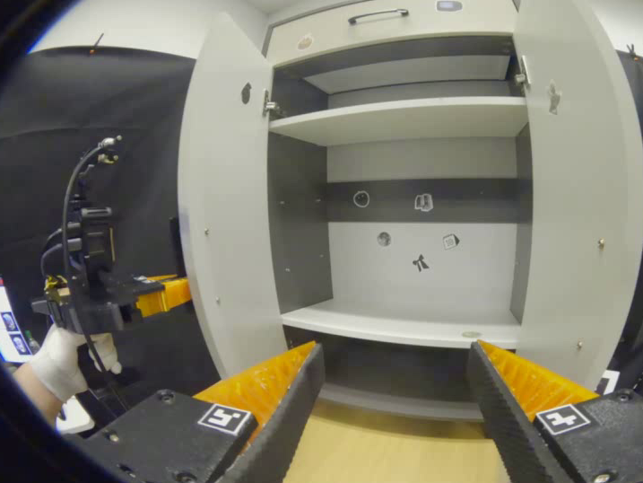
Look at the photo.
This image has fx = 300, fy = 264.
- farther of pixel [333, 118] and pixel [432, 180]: pixel [432, 180]
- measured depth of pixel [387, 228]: 72.6 cm
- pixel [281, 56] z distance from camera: 50.6 cm
